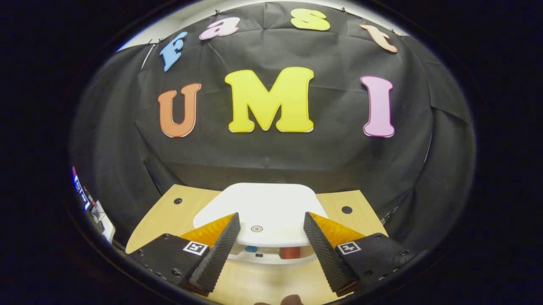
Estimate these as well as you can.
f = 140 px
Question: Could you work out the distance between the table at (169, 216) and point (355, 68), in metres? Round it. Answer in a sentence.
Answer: The distance separating the table at (169, 216) and point (355, 68) is roughly 1.10 metres.

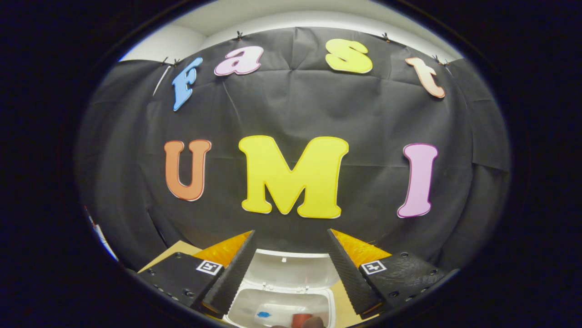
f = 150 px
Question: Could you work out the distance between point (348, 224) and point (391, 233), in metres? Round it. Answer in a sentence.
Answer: The distance separating point (348, 224) and point (391, 233) is roughly 0.20 metres.

